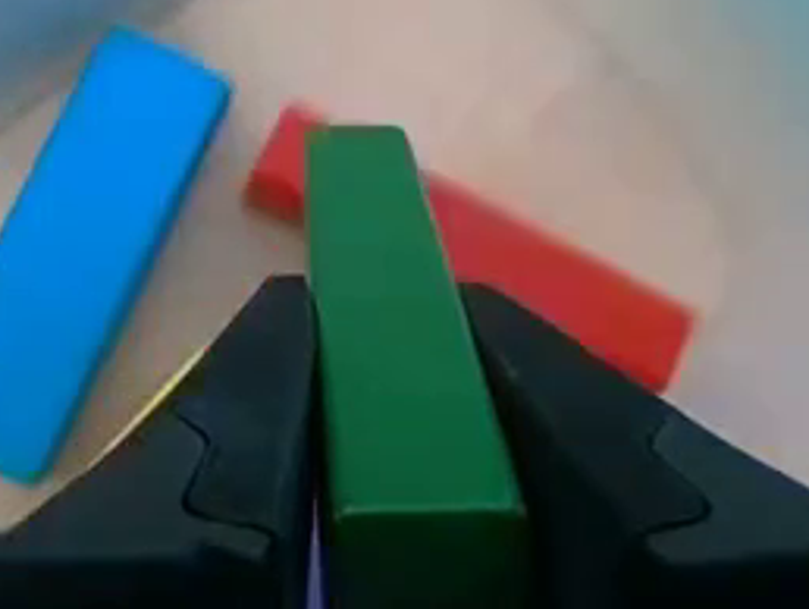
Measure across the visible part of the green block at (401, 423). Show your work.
Actual size ≈ 1.3 cm
Endpoints: (323, 428), (492, 419)
Size in pixels = sqrt((492 - 323)^2 + (428 - 419)^2) = 169 px
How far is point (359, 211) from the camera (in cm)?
11.0
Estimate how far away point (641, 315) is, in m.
0.16
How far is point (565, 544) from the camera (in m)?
0.07
